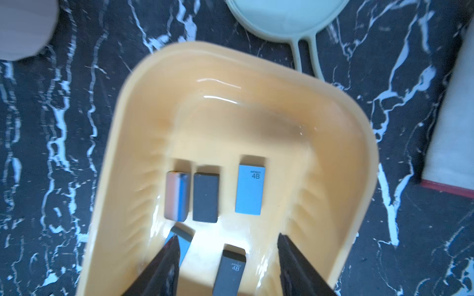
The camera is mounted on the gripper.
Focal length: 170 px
(1) How far must you still advance to be level with the blue eraser at pixel (250, 174), in inches?
Solution: Roughly 2.6 inches.
(2) The black eraser at pixel (206, 181): nearer than 1 inch to the end effector's fingertips?
Solution: no
(3) hmm, the blue eraser at pixel (250, 174)... left of my hand or right?
Solution: The blue eraser at pixel (250, 174)? right.
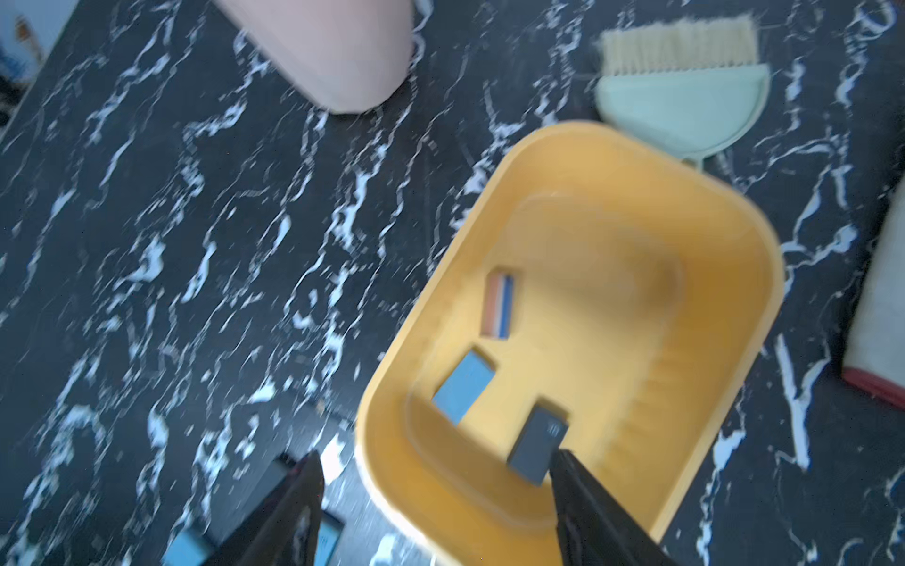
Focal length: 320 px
(4) How far must you still advance to be level with the dark grey eraser at pixel (545, 429), in inches?
Solution: Roughly 3.6 inches.
(5) The striped eraser at pixel (501, 284): nearer than 3 inches to the end effector's fingertips?
Solution: no
(6) hmm, the dark grey eraser at pixel (545, 429)... left of my hand or right?
Solution: The dark grey eraser at pixel (545, 429)? right.
